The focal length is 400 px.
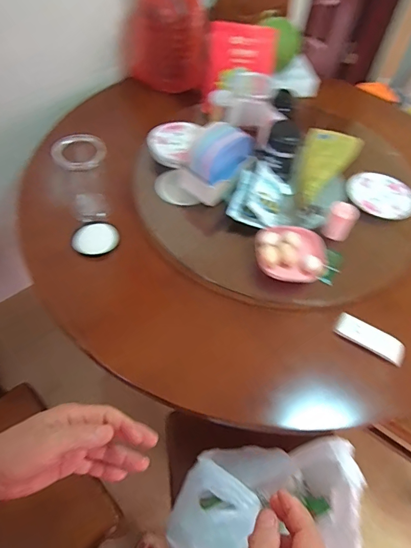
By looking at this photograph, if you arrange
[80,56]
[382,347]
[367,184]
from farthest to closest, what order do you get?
[80,56]
[367,184]
[382,347]

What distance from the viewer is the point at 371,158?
1148 mm

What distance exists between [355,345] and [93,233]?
63.3 cm

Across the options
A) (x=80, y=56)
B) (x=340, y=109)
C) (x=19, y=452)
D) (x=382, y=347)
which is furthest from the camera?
(x=340, y=109)

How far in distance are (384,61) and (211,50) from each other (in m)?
1.807

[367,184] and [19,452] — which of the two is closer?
[19,452]

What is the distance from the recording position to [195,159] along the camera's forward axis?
925 millimetres

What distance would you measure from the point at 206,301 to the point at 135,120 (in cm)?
74.1

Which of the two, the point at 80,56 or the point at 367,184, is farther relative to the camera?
the point at 80,56

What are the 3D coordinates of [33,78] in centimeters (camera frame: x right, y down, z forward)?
(-51.2, -58.0, 119.9)

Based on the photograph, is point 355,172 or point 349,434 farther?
point 349,434

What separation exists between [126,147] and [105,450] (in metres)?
1.139

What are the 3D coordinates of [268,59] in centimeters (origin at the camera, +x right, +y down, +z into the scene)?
(16.9, -57.7, 108.0)

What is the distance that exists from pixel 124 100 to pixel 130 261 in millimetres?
659

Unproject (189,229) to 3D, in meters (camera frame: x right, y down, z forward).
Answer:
(-0.040, -0.112, 1.013)

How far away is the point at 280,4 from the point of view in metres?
1.577

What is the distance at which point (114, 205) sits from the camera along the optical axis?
3.221 ft

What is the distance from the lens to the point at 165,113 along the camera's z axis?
4.352 feet

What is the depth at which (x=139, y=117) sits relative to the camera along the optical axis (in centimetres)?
132.3

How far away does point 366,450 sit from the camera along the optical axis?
4.798 feet

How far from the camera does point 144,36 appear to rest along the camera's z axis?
1174 millimetres

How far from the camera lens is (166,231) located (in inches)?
40.29

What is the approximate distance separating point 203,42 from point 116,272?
2.457ft
